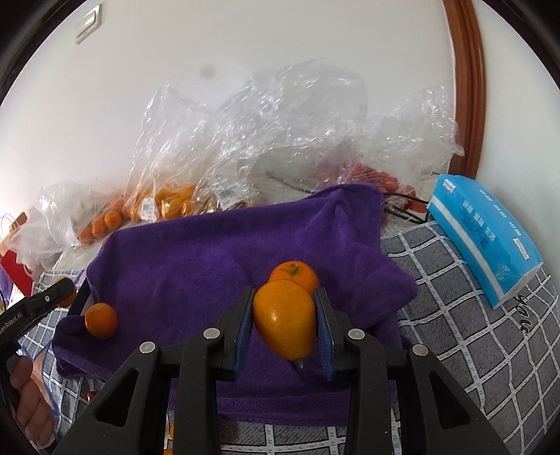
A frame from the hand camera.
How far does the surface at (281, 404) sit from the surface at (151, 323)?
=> 15.4 centimetres
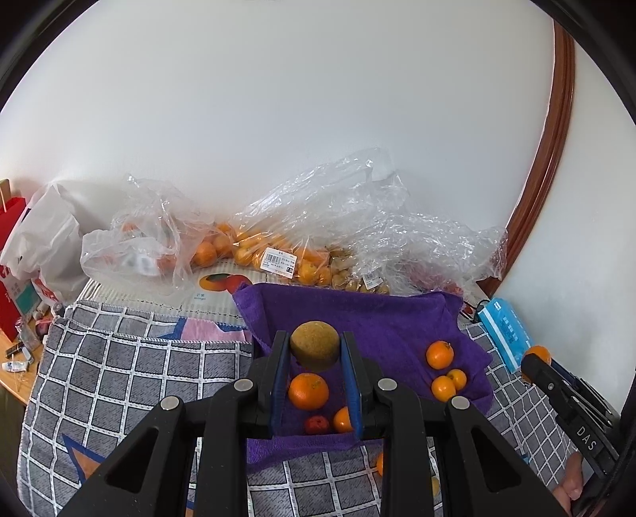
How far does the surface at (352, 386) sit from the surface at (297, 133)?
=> 39.6 centimetres
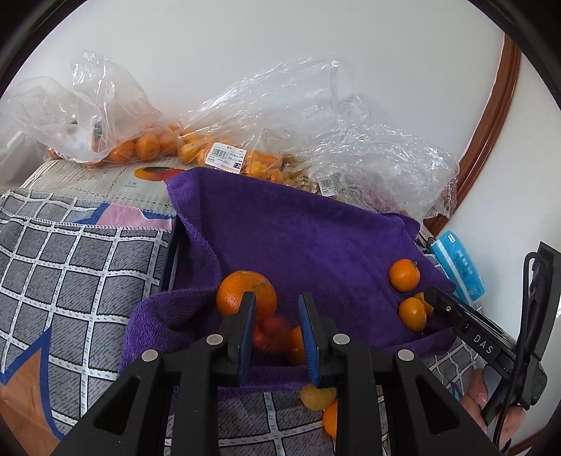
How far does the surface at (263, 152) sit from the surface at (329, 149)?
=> 10.3 centimetres
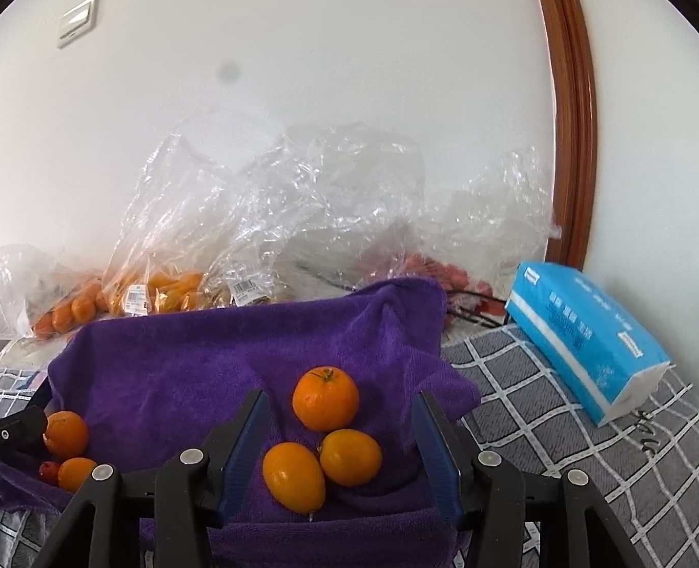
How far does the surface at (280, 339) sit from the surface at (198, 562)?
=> 24.4 centimetres
